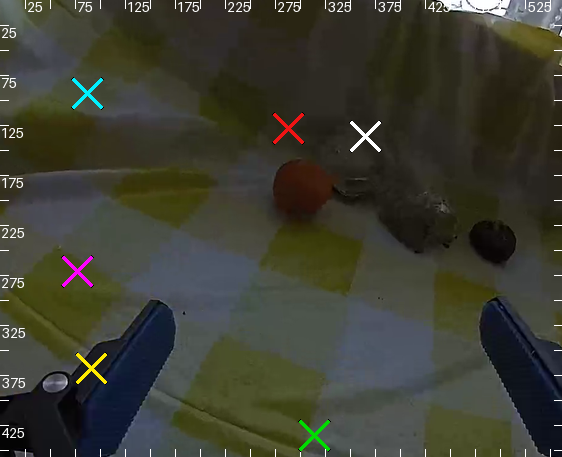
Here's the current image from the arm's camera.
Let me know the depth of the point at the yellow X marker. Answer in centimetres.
7.7cm.
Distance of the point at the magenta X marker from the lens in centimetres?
19.0cm.
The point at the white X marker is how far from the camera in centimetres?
29.0cm.
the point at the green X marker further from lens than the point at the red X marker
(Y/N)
N.
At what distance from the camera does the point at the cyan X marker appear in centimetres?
25.1cm.
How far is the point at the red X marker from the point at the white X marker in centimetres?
7.0cm.
